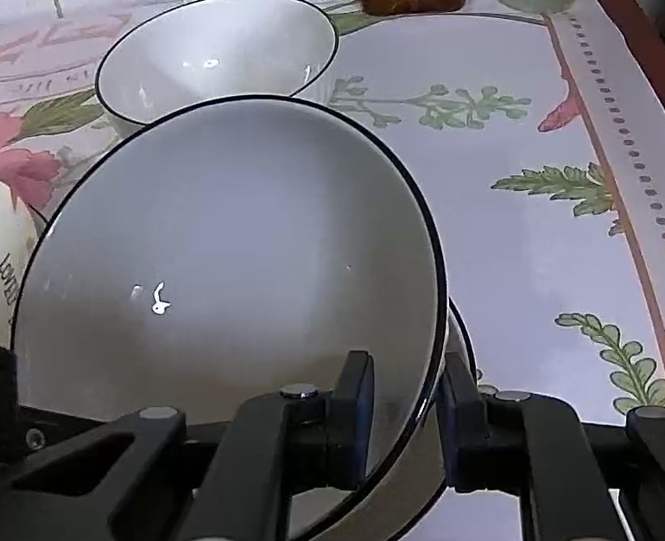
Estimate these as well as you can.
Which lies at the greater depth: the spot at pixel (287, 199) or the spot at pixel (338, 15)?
the spot at pixel (338, 15)

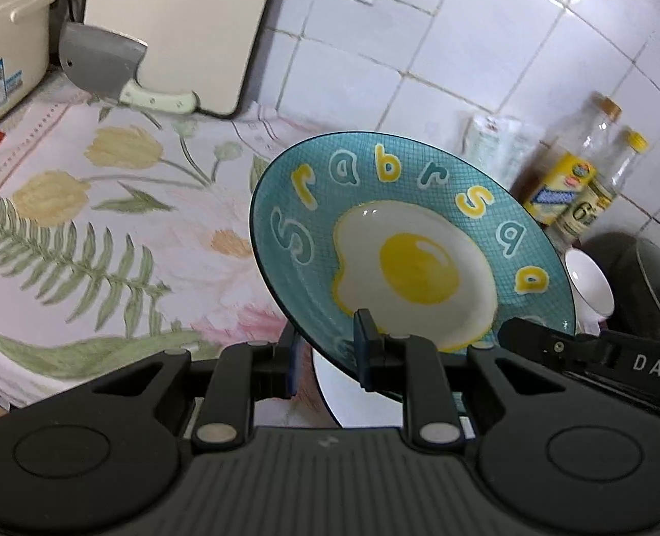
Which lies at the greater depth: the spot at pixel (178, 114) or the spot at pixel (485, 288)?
the spot at pixel (178, 114)

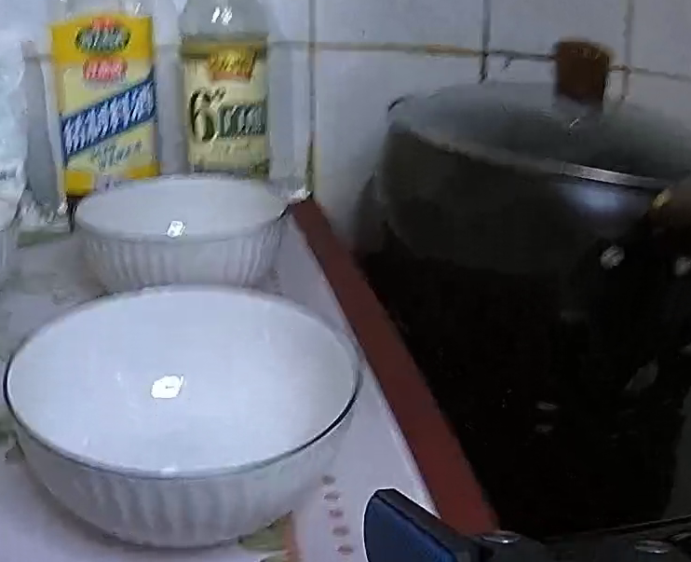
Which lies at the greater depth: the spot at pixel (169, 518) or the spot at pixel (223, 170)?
the spot at pixel (223, 170)

